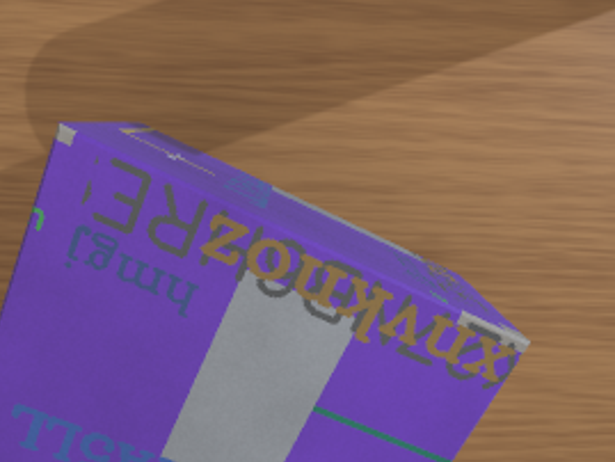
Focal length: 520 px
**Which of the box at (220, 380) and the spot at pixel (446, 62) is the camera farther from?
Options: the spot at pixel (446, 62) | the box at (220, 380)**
the spot at pixel (446, 62)

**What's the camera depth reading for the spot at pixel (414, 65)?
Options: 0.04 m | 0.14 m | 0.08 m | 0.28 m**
0.14 m

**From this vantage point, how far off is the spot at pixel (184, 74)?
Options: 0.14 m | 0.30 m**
0.14 m

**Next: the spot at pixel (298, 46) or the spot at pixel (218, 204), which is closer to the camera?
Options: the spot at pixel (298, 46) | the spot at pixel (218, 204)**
the spot at pixel (218, 204)

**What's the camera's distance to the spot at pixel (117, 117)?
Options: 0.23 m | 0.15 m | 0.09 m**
0.15 m

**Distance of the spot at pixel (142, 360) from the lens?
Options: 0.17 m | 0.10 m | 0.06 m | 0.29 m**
0.10 m

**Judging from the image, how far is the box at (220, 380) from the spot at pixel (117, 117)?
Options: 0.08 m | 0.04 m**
0.08 m

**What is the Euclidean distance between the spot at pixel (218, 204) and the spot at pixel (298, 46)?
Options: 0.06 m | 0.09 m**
0.06 m

